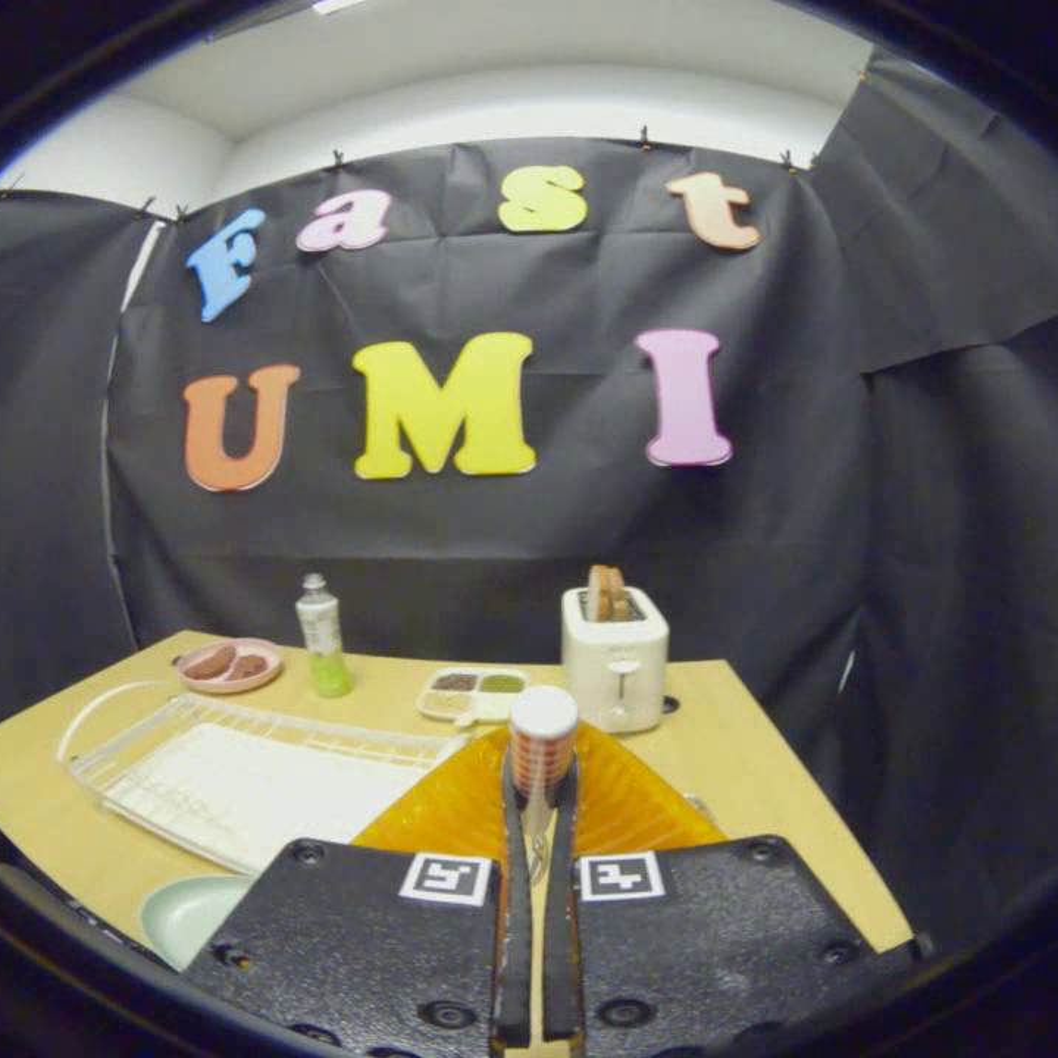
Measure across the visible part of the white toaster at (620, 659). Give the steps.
Actual size ≈ 12.8 cm
Endpoints: (562, 661), (666, 658)
Size in pixels = √((666 − 562)² + (661 − 658)²) = 104 px
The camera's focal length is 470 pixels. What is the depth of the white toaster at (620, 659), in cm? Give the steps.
Distance from the camera = focal length × actual size ÷ size in pixels = 470 × 12.8 ÷ 104 = 57.8 cm
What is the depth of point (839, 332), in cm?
69.0
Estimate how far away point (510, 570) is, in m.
0.826
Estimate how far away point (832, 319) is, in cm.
68.9
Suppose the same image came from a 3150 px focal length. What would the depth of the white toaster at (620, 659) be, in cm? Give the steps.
Distance from the camera = focal length × actual size ÷ size in pixels = 3150 × 12.8 ÷ 104 = 387.7 cm
